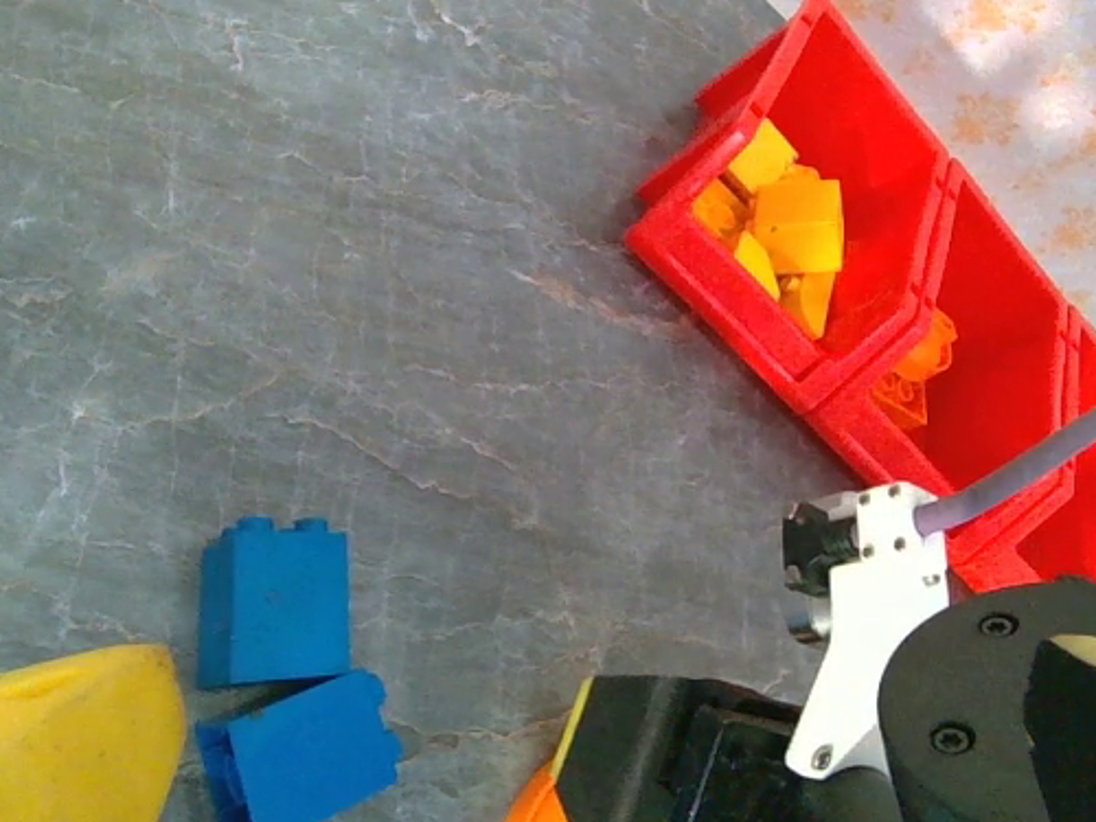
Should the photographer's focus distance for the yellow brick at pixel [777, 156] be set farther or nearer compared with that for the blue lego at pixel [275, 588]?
farther

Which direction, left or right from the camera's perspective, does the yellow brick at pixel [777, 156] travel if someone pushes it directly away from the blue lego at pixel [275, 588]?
right

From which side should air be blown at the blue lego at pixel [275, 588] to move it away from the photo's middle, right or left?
right

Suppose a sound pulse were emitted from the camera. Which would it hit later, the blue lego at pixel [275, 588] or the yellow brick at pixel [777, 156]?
the yellow brick

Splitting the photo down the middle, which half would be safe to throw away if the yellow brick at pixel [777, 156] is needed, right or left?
left

